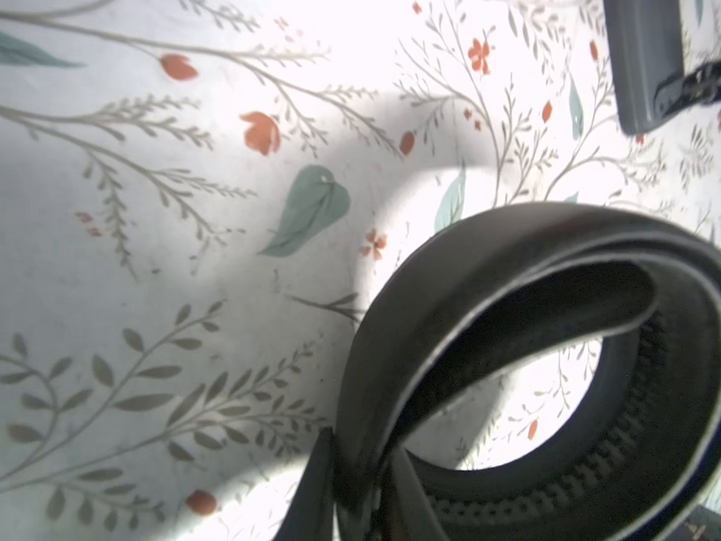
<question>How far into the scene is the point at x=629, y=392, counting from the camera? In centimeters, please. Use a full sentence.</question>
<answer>The distance from the camera to the point at x=629, y=392 is 11.7 centimeters.</answer>
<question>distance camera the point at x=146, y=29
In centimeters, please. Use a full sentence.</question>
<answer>Relative to the camera, the point at x=146, y=29 sits at a depth of 7.5 centimeters.</answer>
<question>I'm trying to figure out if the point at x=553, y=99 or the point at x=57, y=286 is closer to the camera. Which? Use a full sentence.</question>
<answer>Checking the point at x=553, y=99 against the point at x=57, y=286, the one with less depth is the point at x=57, y=286.</answer>
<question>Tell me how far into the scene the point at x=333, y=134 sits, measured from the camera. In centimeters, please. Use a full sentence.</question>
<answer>The camera sees the point at x=333, y=134 at a depth of 9.9 centimeters.</answer>
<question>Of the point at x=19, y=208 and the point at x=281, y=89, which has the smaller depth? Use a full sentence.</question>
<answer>Of the point at x=19, y=208 and the point at x=281, y=89, nearest the camera position is the point at x=19, y=208.</answer>
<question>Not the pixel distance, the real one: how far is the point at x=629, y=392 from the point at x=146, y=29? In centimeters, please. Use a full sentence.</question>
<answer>Taking depth into account, the point at x=629, y=392 and the point at x=146, y=29 are 19.0 centimeters apart.</answer>
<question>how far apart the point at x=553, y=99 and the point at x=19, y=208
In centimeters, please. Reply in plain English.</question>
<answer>Straight-line distance, the point at x=553, y=99 to the point at x=19, y=208: 20.0 centimeters.</answer>
